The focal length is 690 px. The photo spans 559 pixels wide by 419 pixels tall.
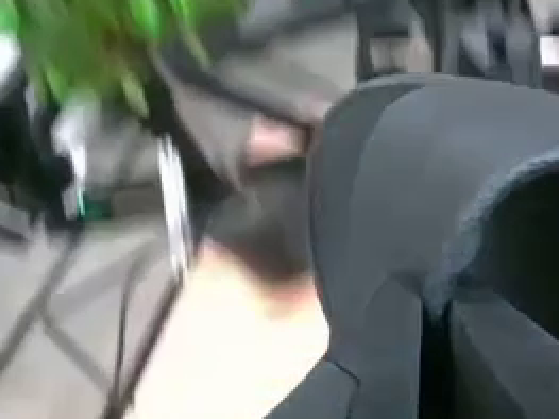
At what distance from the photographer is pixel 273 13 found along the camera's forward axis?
113.5cm

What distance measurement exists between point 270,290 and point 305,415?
678 mm

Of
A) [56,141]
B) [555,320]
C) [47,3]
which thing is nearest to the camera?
[555,320]

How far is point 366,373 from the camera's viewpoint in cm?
7.1

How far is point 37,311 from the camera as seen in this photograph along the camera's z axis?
282.3 cm

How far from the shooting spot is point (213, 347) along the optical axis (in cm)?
71.5

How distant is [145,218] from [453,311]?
2.936 feet

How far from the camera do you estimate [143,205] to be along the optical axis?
0.977 meters

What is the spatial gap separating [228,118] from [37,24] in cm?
29.5

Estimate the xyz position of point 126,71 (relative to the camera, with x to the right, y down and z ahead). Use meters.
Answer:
(-0.125, -0.116, 0.591)

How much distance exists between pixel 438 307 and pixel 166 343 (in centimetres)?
69.0

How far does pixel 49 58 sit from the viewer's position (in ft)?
1.785

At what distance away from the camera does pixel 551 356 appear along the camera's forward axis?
2.87 inches

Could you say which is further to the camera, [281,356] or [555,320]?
[281,356]

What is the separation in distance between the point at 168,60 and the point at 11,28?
156 mm

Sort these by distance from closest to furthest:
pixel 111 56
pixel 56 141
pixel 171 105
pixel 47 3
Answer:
pixel 47 3, pixel 111 56, pixel 171 105, pixel 56 141

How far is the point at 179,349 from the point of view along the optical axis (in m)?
0.738

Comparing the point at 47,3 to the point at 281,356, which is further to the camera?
the point at 281,356

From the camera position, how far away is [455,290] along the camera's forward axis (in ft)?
0.311

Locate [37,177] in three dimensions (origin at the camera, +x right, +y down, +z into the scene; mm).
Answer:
(-317, -44, 960)

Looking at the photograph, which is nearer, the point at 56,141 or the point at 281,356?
the point at 281,356

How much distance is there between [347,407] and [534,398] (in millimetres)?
18

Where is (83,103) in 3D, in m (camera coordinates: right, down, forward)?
(-0.166, -0.092, 0.615)
